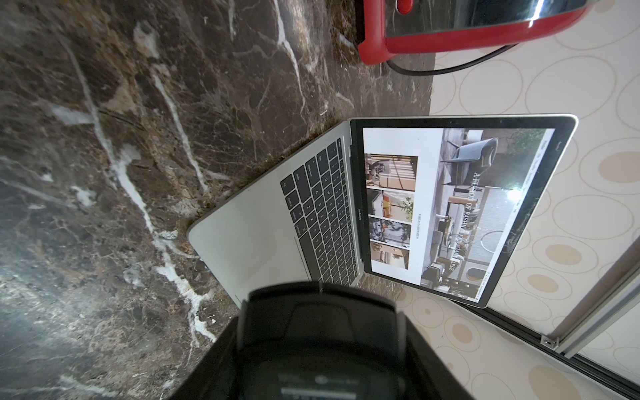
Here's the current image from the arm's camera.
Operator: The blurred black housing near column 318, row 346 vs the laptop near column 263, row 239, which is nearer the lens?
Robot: blurred black housing
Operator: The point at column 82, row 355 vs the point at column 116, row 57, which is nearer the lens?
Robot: point at column 116, row 57
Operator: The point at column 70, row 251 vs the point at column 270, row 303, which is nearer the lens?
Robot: point at column 270, row 303
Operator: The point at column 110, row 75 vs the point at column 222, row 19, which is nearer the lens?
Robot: point at column 110, row 75
